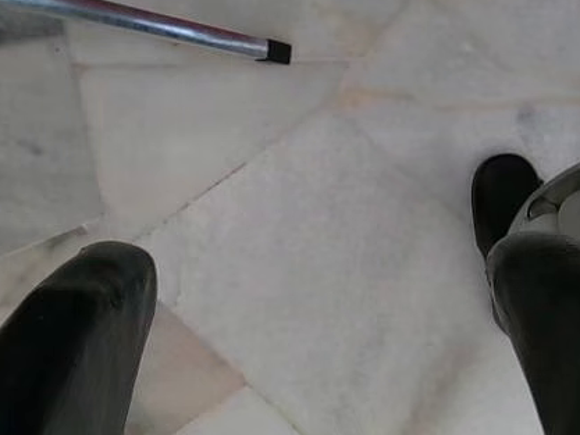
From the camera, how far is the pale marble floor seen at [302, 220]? About 65.7 centimetres.
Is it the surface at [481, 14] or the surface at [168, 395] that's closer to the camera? I'd say the surface at [481, 14].
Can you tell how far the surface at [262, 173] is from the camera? Roughly 66.1 centimetres.
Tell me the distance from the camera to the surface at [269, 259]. About 67.2 centimetres from the camera.
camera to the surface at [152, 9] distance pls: About 66.4 centimetres from the camera.
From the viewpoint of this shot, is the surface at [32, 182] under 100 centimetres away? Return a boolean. true
